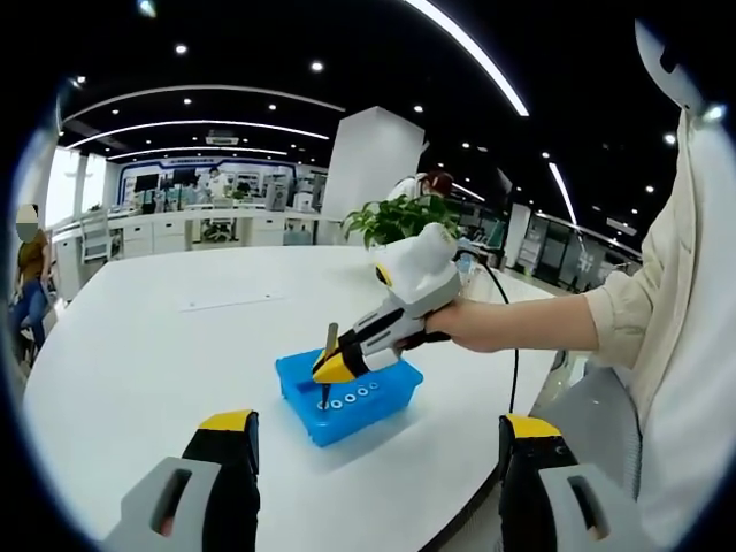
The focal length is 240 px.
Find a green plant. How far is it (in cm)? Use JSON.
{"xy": [397, 219], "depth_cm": 73.7}
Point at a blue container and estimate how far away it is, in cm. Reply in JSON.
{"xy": [346, 419], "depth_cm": 23.5}
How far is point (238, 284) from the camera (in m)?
0.598
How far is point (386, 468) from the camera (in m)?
0.226
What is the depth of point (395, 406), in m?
0.303
